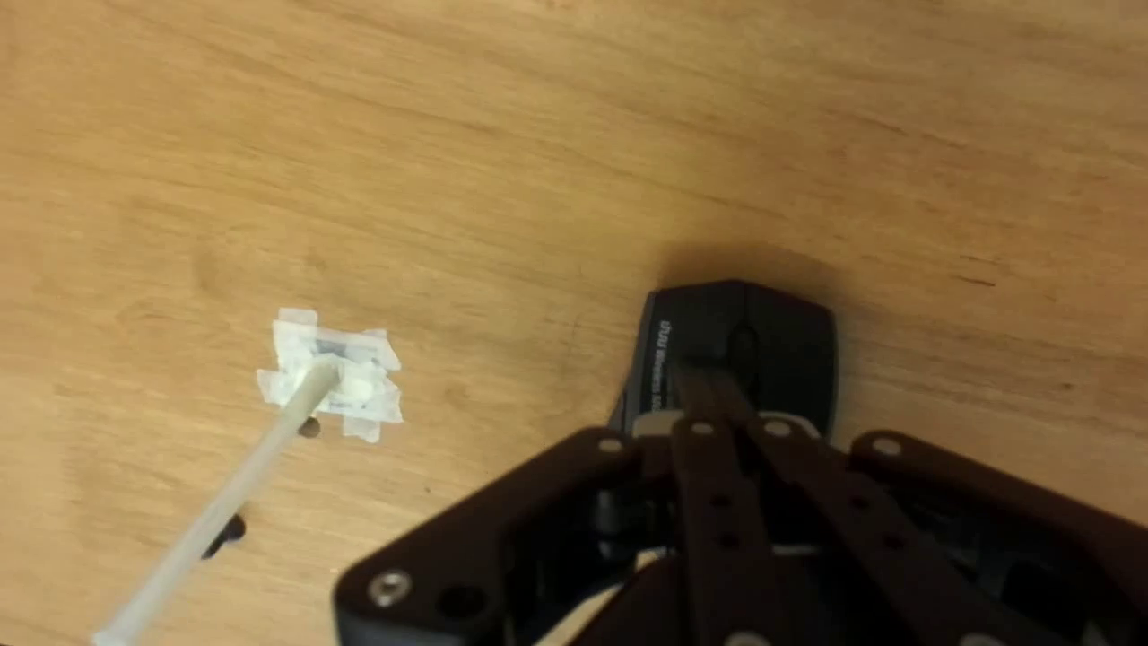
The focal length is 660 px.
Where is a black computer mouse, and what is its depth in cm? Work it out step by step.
Pixel: (731, 324)
Endpoints: (634, 356), (836, 359)
Apparent span = sqrt((836 - 634)^2 + (359 - 356)^2) = 202 px
Actual span ≈ 5.6 cm
Depth = focal length * actual span / apparent span = 660 * 5.6 / 202 = 18.3 cm
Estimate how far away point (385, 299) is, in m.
0.208
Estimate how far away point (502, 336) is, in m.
0.209
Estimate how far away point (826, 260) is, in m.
0.192
